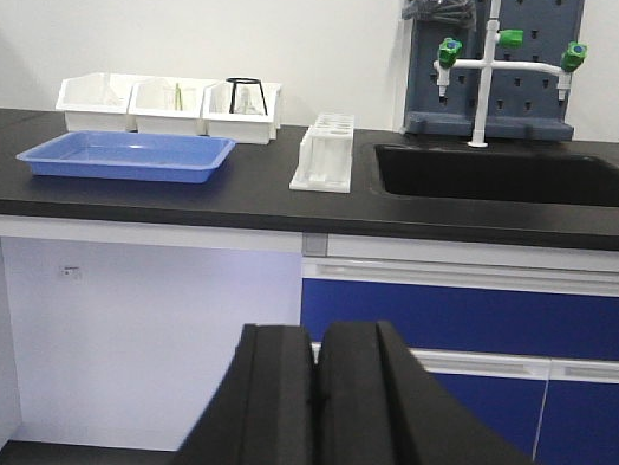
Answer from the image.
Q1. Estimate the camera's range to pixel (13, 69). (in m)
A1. Roughly 1.53 m.

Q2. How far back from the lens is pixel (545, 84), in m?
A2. Roughly 1.43 m.

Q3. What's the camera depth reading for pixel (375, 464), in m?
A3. Roughly 0.08 m.

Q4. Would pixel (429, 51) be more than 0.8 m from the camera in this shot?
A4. Yes.

